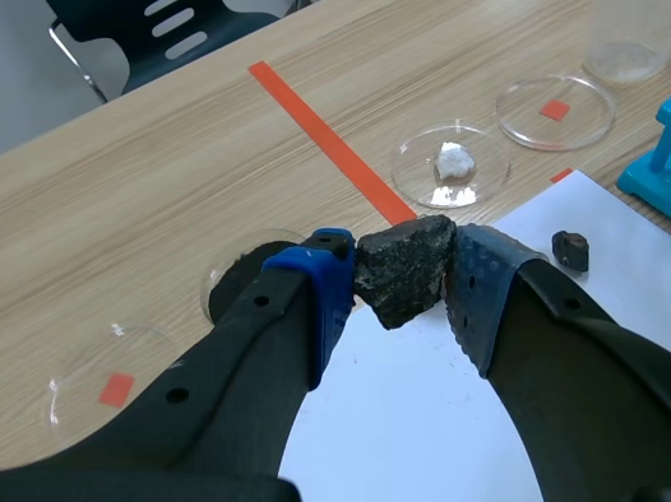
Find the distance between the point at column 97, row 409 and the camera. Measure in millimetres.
326mm from the camera.
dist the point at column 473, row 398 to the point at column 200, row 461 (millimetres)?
That's roughly 238mm.
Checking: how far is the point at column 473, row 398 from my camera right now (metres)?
Its depth is about 0.280m.
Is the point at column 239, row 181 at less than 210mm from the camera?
No
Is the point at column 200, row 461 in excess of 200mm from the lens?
No
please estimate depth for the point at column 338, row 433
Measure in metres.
I'd say 0.284m.
